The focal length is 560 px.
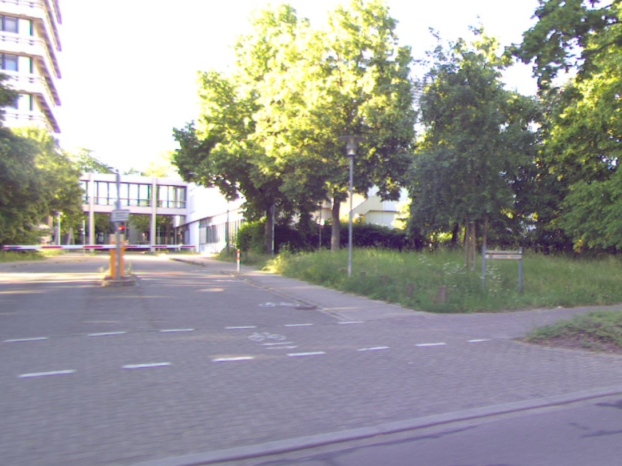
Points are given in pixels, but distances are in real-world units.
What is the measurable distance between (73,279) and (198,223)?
2149 inches

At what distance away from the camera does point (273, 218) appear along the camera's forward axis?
34530mm

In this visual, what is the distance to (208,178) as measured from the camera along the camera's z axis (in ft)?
95.6

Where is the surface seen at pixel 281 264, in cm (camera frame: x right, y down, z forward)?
(-109, 118, 2256)

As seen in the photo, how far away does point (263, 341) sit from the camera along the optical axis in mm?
8305

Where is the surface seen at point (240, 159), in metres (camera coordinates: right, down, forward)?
(-3.33, -3.43, 28.67)

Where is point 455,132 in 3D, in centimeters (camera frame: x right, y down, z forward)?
(398, -269, 1522)

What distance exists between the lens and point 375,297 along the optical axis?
42.8 feet

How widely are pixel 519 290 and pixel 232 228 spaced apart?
34.1 metres

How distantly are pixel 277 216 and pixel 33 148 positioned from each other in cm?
1437

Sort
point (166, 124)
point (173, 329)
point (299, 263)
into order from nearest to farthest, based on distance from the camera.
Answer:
point (173, 329) < point (299, 263) < point (166, 124)

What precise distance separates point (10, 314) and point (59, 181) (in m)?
33.6

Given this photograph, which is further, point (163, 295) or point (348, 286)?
point (348, 286)

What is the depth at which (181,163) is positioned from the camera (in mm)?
31626

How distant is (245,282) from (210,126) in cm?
1341

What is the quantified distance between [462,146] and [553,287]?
445 centimetres

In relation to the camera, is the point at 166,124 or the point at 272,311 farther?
the point at 166,124

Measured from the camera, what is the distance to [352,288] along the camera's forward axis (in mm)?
14891

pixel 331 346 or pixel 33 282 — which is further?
pixel 33 282

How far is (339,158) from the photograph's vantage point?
79.0 ft

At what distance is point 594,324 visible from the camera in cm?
813

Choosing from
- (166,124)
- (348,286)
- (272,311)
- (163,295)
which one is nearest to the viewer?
(272,311)

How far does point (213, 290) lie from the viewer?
14.7 meters
